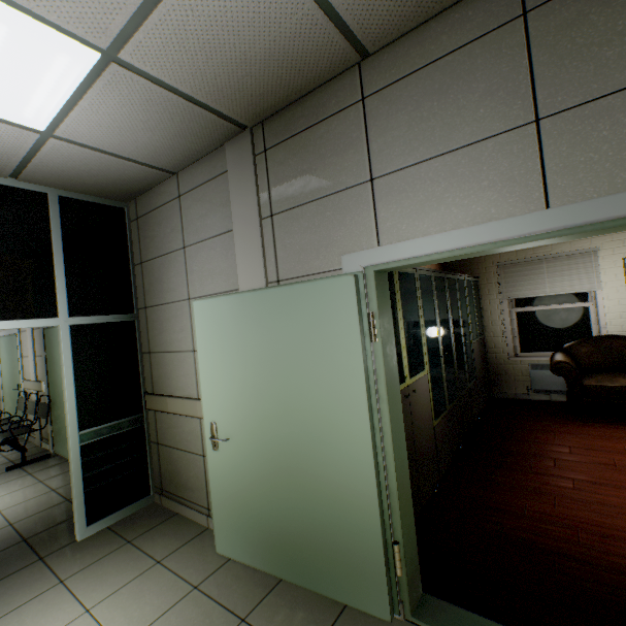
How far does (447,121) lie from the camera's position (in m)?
1.69

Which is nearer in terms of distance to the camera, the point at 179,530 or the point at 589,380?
the point at 179,530

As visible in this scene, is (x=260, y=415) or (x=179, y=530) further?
(x=179, y=530)

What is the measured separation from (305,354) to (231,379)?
0.70m

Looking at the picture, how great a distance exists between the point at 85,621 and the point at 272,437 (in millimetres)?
1670

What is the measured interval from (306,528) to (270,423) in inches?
27.9

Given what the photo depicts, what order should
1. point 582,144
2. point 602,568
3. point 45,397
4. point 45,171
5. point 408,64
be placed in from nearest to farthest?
point 582,144
point 408,64
point 602,568
point 45,171
point 45,397

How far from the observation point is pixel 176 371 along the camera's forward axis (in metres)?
3.26

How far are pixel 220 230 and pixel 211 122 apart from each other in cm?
80

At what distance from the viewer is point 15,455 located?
5.59 meters

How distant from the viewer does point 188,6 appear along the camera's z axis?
1.48 metres

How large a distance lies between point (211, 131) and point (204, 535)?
11.1 ft

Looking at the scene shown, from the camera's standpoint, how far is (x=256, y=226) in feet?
8.16

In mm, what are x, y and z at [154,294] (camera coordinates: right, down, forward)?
(-1669, -197, 3441)

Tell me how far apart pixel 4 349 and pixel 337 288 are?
8.62 m

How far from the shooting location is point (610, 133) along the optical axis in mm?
1335

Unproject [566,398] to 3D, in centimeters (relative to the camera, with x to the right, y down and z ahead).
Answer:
(385, 130, 507)

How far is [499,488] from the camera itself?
3.21 metres

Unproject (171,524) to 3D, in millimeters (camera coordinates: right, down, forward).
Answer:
(-1347, 2007, 3154)

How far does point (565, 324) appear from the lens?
5.55 meters

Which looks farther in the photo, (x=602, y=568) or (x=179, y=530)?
(x=179, y=530)

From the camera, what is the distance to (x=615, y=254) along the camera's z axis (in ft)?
16.6

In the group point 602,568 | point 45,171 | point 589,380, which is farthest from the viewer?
point 589,380
